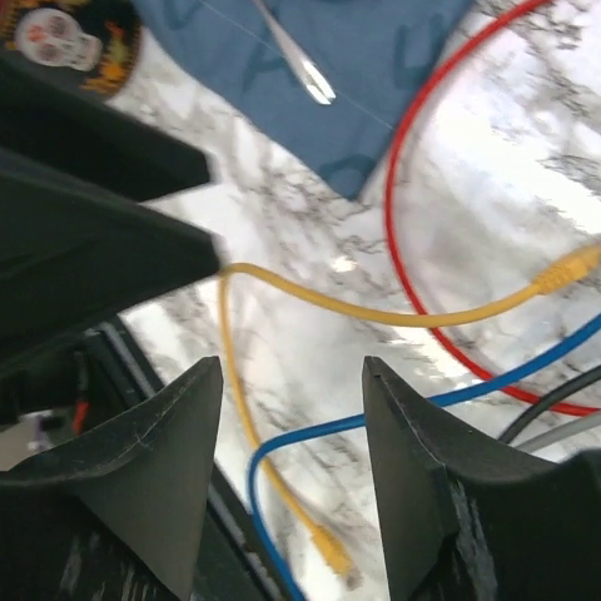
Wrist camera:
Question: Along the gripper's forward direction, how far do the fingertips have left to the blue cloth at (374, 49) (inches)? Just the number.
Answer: 8.5

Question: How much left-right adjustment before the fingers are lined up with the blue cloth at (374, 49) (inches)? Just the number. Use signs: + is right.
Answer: +1.8

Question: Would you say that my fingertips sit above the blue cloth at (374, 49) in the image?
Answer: no

